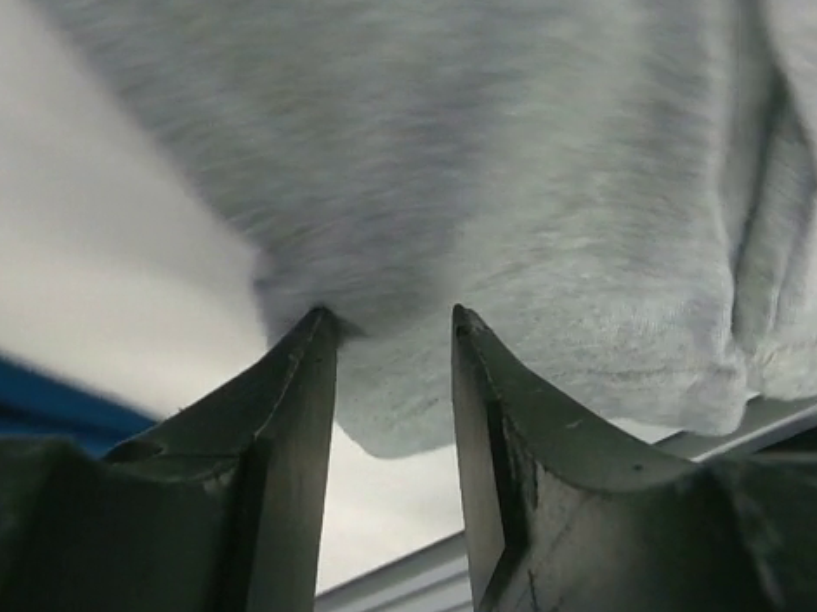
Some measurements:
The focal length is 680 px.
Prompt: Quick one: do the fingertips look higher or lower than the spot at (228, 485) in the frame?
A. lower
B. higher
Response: B

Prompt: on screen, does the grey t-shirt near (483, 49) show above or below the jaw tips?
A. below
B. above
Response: B

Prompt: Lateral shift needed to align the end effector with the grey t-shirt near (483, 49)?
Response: Right 16 millimeters

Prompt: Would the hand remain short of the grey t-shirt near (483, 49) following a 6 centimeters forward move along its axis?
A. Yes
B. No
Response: B

